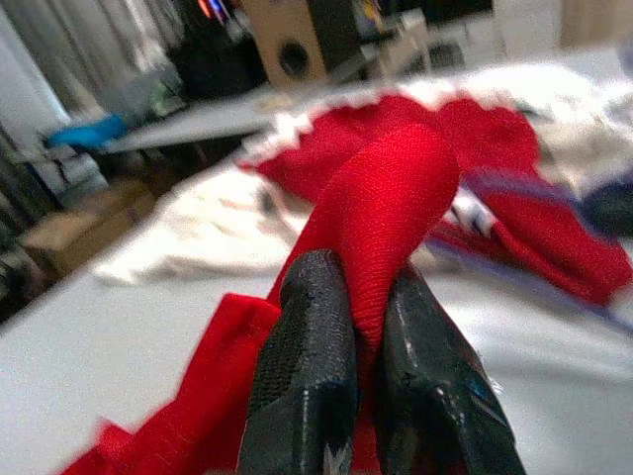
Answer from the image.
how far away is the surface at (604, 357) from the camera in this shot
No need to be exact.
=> about 25 centimetres
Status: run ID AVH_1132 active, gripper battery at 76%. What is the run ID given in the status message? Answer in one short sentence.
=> The run ID is AVH_1132.
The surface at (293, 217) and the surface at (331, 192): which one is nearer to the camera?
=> the surface at (331, 192)
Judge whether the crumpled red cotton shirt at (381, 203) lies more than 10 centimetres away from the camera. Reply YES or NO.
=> NO
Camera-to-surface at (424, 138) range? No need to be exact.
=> about 8 centimetres
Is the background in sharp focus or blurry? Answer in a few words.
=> The background is blurry
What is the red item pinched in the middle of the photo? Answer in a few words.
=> A piece of cloth
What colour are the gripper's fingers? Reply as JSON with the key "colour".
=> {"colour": "black"}
